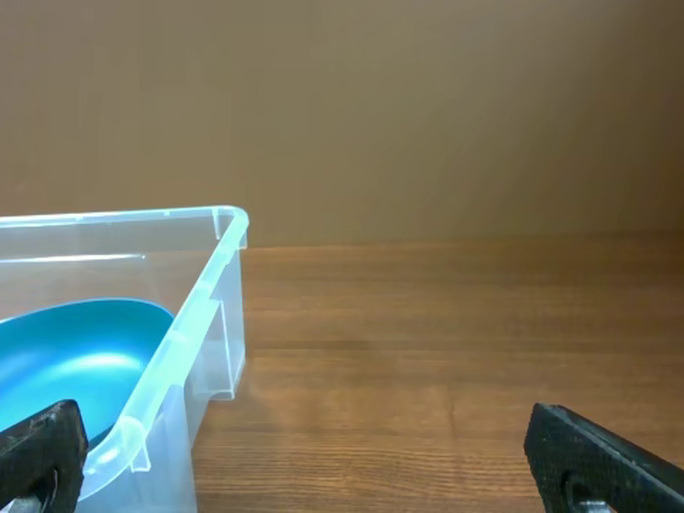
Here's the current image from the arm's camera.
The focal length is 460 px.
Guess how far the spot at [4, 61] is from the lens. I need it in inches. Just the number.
20.7
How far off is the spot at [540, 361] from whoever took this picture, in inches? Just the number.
15.8
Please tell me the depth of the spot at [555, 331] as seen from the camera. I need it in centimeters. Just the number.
43.9
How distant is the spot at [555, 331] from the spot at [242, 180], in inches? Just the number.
15.7
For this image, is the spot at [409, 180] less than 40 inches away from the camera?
yes
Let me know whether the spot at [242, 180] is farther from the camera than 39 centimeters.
yes
